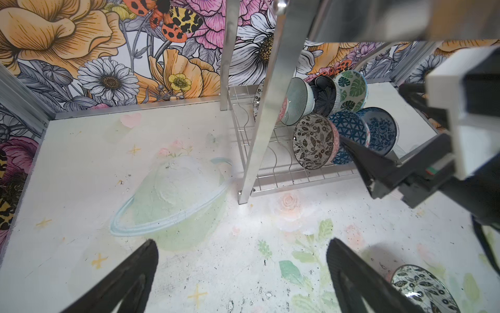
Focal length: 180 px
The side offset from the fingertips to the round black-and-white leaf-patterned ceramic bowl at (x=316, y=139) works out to 18.3 centimetres right.
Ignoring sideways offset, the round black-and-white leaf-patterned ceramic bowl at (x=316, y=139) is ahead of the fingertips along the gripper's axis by 33.1 centimetres.
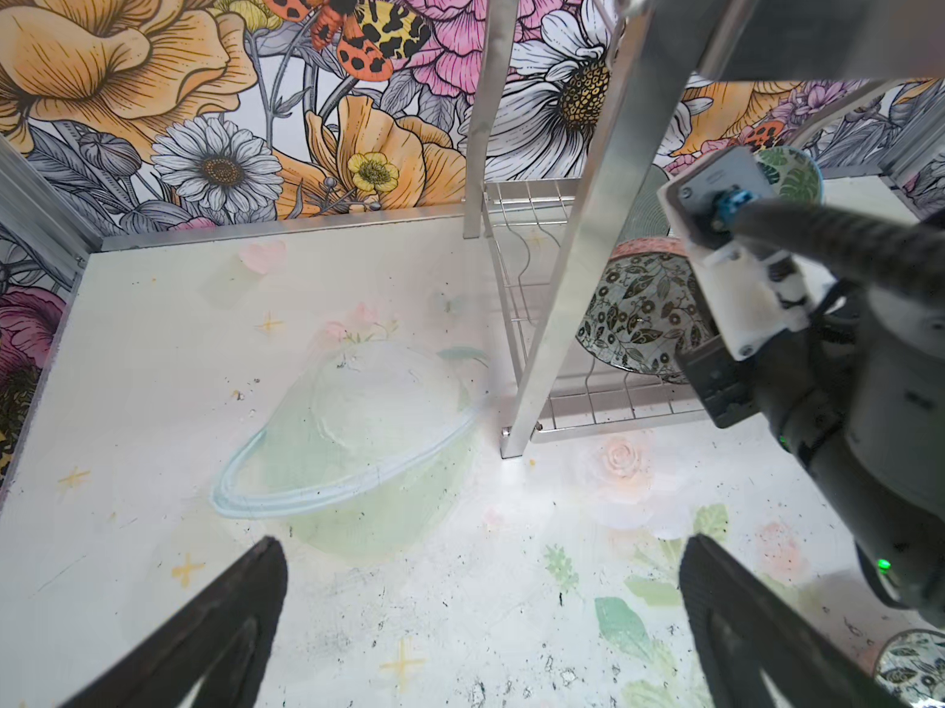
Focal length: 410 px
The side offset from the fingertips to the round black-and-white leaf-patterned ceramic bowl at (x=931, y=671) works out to 33.7 centimetres right.
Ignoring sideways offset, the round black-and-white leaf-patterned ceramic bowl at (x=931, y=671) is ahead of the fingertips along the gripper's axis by 10.2 centimetres.
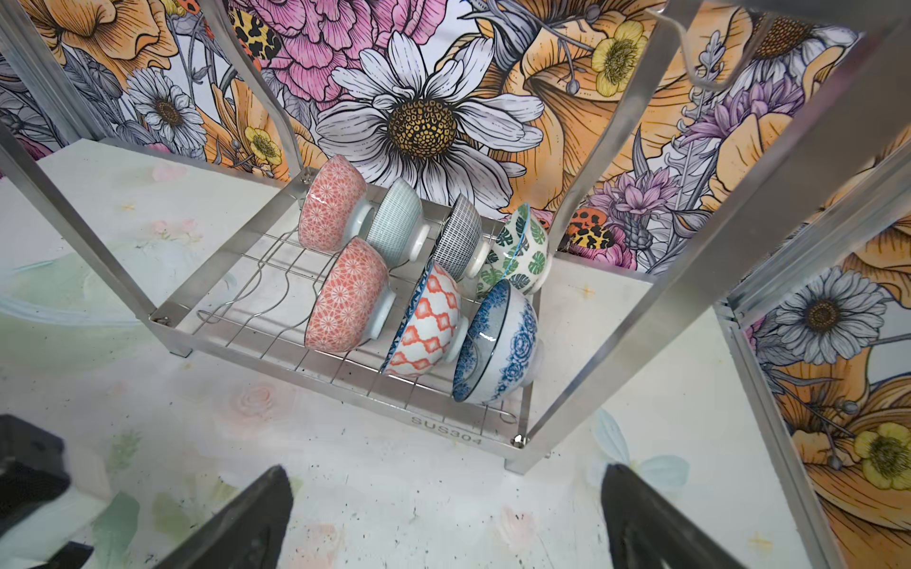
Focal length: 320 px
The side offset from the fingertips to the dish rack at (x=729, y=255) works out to 10.3 centimetres right.
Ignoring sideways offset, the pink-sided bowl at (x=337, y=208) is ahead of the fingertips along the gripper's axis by 30.4 centimetres.
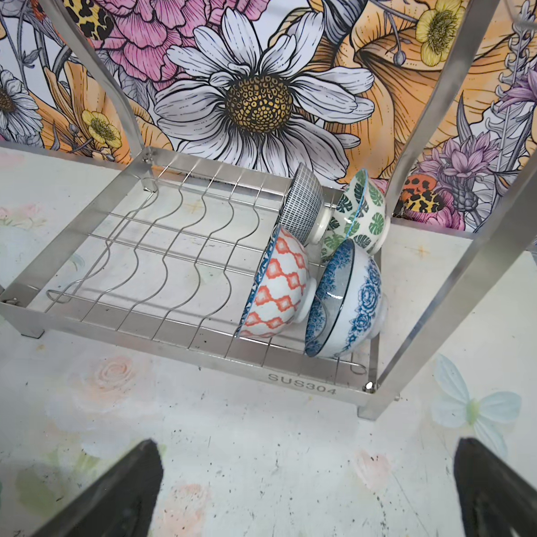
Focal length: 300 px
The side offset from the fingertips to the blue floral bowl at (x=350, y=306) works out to 3.9 centimetres right.
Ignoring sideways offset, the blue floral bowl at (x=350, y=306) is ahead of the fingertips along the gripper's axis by 15.6 centimetres.
